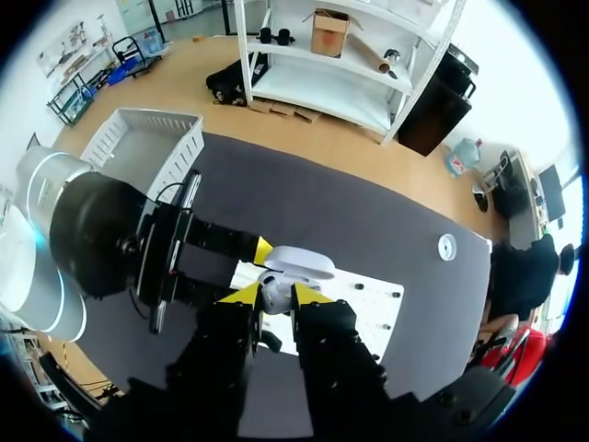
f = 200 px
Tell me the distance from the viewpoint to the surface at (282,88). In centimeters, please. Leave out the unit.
130

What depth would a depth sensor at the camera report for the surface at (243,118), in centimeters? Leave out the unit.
137

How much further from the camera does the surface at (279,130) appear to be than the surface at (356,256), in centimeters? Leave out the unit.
102

